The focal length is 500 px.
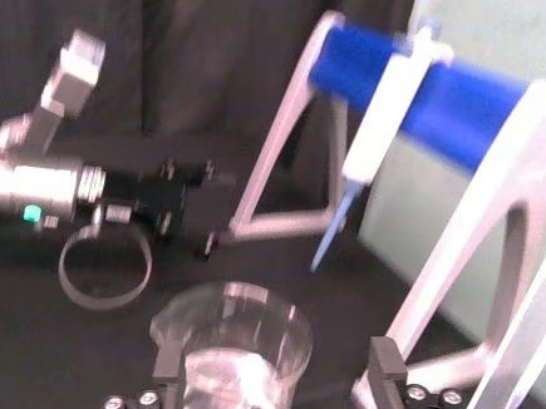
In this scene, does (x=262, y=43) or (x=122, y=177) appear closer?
(x=122, y=177)

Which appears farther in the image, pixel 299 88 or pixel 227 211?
pixel 227 211

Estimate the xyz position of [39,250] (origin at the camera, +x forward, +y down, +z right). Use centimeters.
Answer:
(53.0, 5.1, -25.8)

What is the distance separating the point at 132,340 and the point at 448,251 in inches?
11.00

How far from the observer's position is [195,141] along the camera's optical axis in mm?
901

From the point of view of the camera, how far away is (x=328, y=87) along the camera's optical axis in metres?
0.529

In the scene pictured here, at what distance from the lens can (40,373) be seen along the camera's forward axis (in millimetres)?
390

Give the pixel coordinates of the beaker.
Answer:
[230, 353]

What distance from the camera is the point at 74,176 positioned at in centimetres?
42.4

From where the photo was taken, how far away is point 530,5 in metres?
0.750

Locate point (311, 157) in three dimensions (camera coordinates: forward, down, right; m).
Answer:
(1.012, -0.096, 0.078)

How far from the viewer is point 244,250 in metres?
0.610

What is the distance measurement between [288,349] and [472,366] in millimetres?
243

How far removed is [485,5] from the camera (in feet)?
2.676

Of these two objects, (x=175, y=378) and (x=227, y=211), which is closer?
(x=175, y=378)

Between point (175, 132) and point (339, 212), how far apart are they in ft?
1.756

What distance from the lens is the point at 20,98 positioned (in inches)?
30.13
